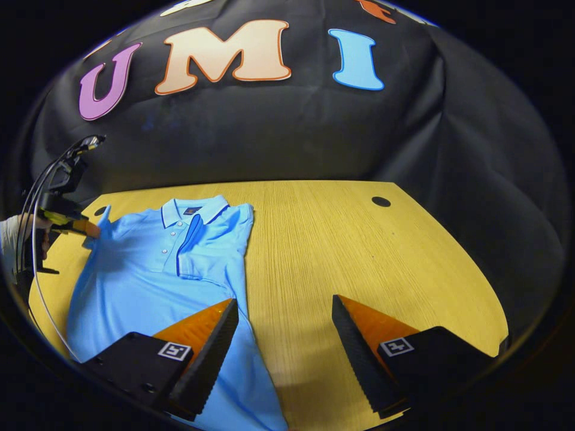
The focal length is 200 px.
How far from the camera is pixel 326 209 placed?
0.437m

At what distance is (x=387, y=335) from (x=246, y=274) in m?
0.230

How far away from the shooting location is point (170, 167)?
48.1 centimetres

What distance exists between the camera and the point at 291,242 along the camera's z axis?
1.104 ft

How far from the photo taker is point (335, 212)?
42.6 cm

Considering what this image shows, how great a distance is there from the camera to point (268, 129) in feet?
1.519

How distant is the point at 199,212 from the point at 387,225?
41.9cm

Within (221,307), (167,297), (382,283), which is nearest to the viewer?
(221,307)

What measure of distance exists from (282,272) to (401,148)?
1.984 feet

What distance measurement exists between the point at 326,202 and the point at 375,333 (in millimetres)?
401

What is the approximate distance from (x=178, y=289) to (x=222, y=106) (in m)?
0.476

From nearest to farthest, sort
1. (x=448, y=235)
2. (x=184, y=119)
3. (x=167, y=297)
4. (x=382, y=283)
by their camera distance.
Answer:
(x=167, y=297), (x=382, y=283), (x=448, y=235), (x=184, y=119)

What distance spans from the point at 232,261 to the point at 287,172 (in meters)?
0.366

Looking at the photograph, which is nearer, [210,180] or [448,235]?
[448,235]

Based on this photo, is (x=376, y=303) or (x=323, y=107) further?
(x=323, y=107)

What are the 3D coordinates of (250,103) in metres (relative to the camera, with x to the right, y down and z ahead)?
(-0.095, -0.329, 0.408)

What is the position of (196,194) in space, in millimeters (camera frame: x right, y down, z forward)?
(-255, -69, 490)

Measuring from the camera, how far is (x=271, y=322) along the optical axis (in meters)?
0.201

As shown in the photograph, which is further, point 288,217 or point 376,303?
point 288,217

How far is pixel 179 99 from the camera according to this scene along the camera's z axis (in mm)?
357

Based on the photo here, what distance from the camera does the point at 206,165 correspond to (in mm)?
502

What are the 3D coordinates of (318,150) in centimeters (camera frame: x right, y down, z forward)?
(8.9, -21.3, 51.9)

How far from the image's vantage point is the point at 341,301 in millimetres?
127
